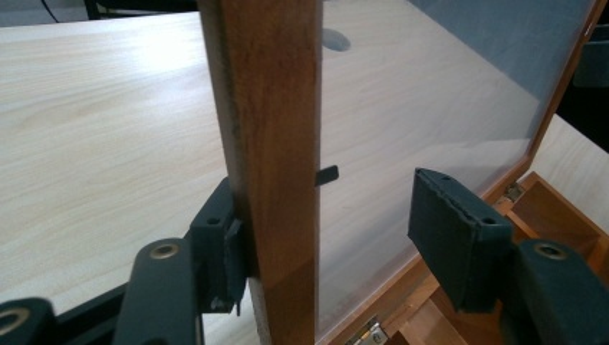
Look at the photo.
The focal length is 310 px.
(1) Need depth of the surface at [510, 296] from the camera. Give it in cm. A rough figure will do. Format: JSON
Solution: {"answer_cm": 6}
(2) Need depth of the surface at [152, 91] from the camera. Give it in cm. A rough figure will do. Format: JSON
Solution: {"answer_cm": 26}
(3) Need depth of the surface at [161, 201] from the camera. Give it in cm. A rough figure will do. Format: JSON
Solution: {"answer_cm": 21}
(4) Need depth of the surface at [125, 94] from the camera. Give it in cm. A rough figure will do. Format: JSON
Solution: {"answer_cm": 25}
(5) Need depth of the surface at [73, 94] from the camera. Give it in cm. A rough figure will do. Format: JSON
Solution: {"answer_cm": 24}
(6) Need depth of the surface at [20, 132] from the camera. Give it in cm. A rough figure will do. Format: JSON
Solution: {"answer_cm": 21}
